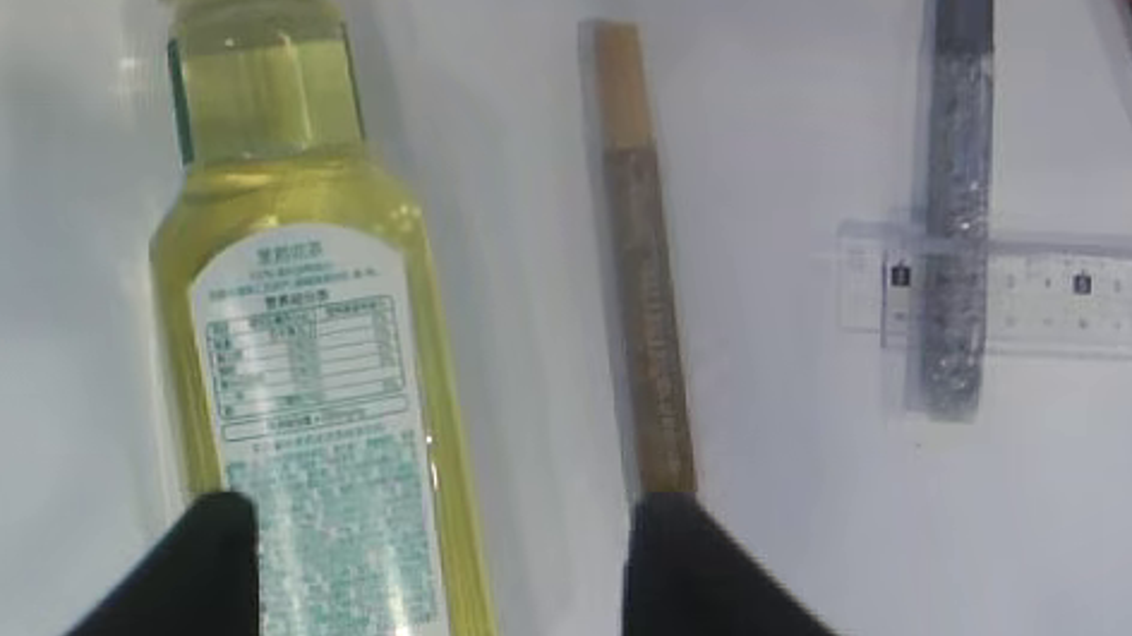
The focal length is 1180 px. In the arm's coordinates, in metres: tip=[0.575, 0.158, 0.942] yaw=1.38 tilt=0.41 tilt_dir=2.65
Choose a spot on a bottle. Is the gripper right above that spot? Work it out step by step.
Bottle: at (310, 421)
Where the gripper would land: (363, 436)
Error right in the image ≈ -0.011 m
Error up in the image ≈ 0.003 m
Image right, in the arm's axes = (cos(yaw), sin(yaw)) = (cos(1.38), sin(1.38)) = (0.190, 0.982)
Image up, in the arm's axes = (-sin(yaw), cos(yaw)) = (-0.982, 0.190)
Move = error right · image right + error up · image up = -0.011 · (0.190, 0.982) + 0.003 · (-0.982, 0.190) = (-0.005, -0.010) m
Target = tip + move = (0.575, 0.158) + (-0.005, -0.010) = (0.570, 0.148) m
Length of the move = √((-0.005)² + (-0.010)²) = 0.011 m
Lined up (within 0.02 m)? 0.011 < 0.02, so yes
